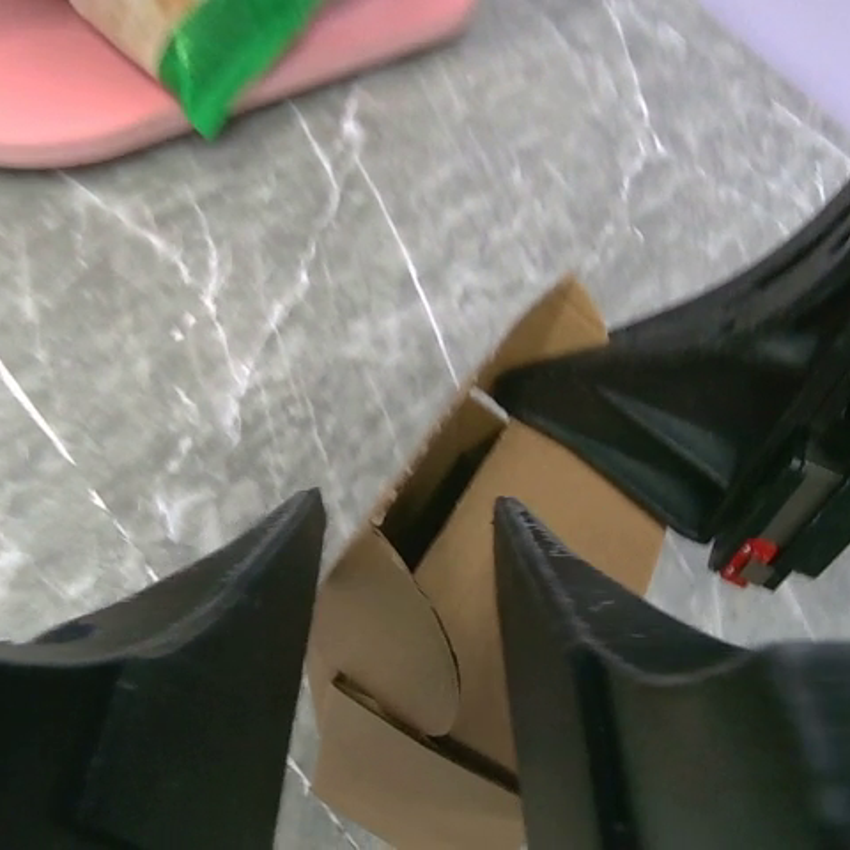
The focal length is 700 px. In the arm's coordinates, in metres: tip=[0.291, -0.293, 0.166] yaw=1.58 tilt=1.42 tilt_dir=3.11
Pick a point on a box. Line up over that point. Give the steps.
Box: at (418, 765)
Where the gripper would land: (384, 550)
Offset right in the picture ≈ 0.022 m
Offset up in the picture ≈ -0.044 m
Picture right, in the arm's axes = (cos(yaw), sin(yaw)) = (cos(1.58), sin(1.58)) = (-0.009, 1.000)
Picture up, in the arm's axes = (-sin(yaw), cos(yaw)) = (-1.000, -0.009)
Move = offset right * picture right + offset up * picture up = 0.022 * (-0.009, 1.000) + (-0.044) * (-1.000, -0.009) = (0.044, 0.022) m
New position = tip + move = (0.291, -0.293) + (0.044, 0.022) = (0.335, -0.271) m
Length of the move = sqrt(0.044^2 + 0.022^2) = 0.049 m
Lined up already (within 0.02 m)? 0.049 >= 0.02, so no
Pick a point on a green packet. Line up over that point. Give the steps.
Green packet: at (206, 48)
Where the gripper would land: (384, 550)
Offset right in the picture ≈ -0.089 m
Offset up in the picture ≈ 0.259 m
Picture right, in the arm's axes = (cos(yaw), sin(yaw)) = (cos(1.58), sin(1.58)) = (-0.009, 1.000)
Picture up, in the arm's axes = (-sin(yaw), cos(yaw)) = (-1.000, -0.009)
Move = offset right * picture right + offset up * picture up = -0.089 * (-0.009, 1.000) + 0.259 * (-1.000, -0.009) = (-0.258, -0.091) m
New position = tip + move = (0.291, -0.293) + (-0.258, -0.091) = (0.033, -0.384) m
Length of the move = sqrt((-0.258)^2 + (-0.091)^2) = 0.274 m
Lined up already (within 0.02 m)? 0.274 >= 0.02, so no
